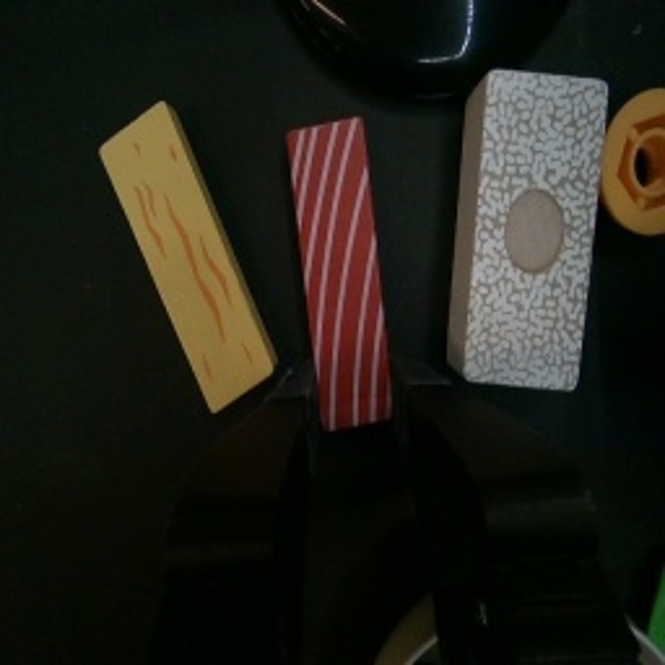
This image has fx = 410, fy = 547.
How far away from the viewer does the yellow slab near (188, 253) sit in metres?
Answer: about 0.123 meters
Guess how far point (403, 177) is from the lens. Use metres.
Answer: about 0.134 meters
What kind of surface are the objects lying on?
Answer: They are lying on a dark, nearly black surface.
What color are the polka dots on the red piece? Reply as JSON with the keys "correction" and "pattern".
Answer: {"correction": "The red piece has no polka dots.", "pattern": "pale stripes"}
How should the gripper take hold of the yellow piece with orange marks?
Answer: Grip it across its long sides.
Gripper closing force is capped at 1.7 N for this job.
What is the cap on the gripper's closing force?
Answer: The closing force is capped at 1.7 N.
